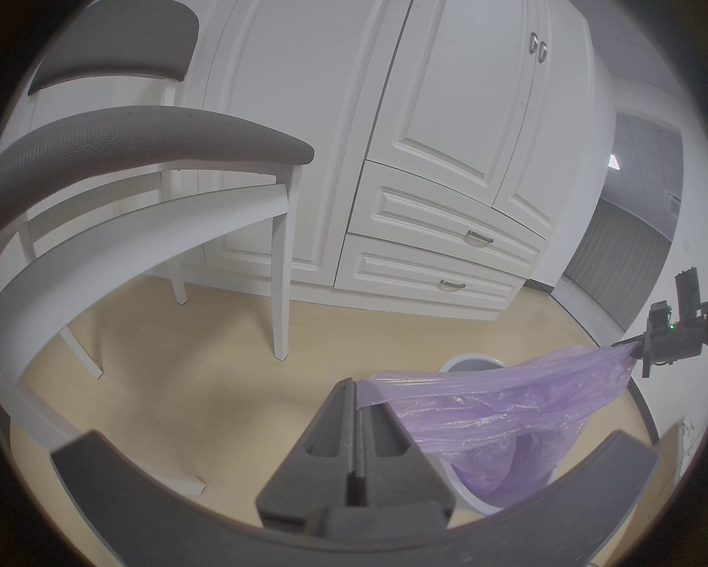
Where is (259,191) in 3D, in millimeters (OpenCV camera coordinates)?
(-100, -98, 179)

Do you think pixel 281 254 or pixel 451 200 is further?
pixel 451 200

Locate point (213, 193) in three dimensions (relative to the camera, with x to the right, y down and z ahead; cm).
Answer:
(-11.5, -7.4, 12.6)

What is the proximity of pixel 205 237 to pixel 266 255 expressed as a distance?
1.319 ft

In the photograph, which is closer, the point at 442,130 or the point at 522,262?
the point at 442,130

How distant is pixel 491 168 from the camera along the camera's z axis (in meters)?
0.404

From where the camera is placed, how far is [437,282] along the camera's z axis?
613 mm

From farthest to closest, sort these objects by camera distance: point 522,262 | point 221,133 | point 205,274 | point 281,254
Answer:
point 522,262
point 205,274
point 281,254
point 221,133

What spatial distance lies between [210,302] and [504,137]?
97.9 cm

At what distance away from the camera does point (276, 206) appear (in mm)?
214

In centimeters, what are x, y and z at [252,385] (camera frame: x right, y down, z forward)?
(-22.3, 22.2, 35.7)

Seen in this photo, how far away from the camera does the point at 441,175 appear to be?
1.358 feet

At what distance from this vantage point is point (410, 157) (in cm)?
38.8

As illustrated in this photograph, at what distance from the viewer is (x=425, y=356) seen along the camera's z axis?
0.549 m

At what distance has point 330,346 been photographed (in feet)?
1.663

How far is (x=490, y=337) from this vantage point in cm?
69.9

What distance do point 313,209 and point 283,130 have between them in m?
0.196

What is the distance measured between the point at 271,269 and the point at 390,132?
384 mm

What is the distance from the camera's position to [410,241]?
1.686 ft

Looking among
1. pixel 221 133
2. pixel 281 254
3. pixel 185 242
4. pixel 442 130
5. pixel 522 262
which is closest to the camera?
pixel 221 133

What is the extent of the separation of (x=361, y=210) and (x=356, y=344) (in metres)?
0.362

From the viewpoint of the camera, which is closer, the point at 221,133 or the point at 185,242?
the point at 221,133

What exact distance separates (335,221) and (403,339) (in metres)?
0.413
